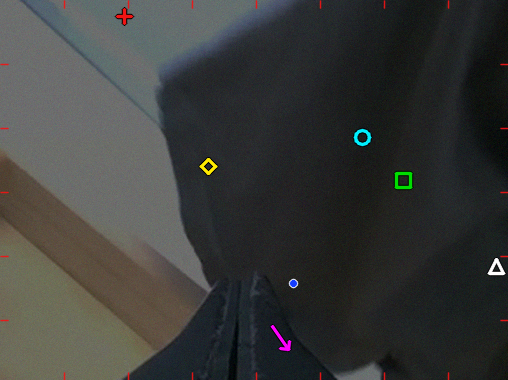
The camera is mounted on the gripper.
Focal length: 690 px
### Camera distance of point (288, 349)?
The camera is 3.9 inches from point (288, 349).

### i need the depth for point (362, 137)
It's 9.8 inches away.

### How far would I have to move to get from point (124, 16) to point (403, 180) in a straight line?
Just about 15.6 inches.

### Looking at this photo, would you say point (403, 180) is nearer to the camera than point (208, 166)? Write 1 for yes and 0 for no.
1

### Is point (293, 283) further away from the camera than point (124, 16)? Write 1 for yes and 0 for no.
0

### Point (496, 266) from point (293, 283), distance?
About 3.1 inches.

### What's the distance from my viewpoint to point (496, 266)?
Its depth is about 10.2 inches.

